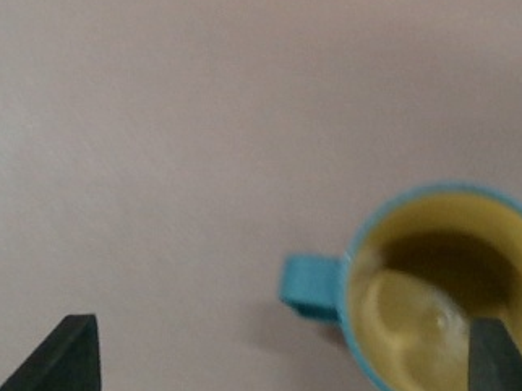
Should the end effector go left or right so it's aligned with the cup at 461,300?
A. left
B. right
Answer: B
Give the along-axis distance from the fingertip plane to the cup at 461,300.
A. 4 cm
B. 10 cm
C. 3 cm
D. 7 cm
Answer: B
